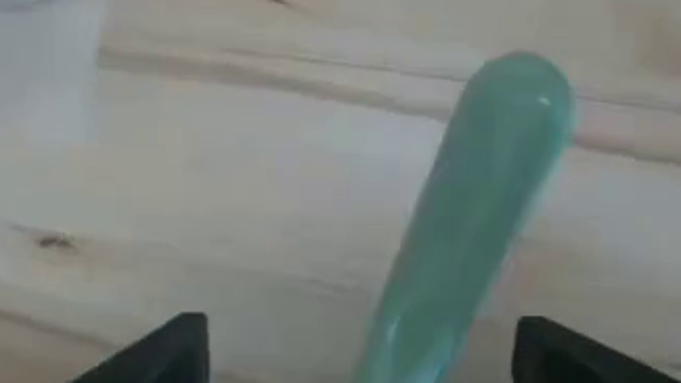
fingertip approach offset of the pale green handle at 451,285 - 0.7 cm
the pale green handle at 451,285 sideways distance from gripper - Right: 1.5 cm
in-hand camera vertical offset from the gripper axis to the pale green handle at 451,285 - Up: 0.7 cm
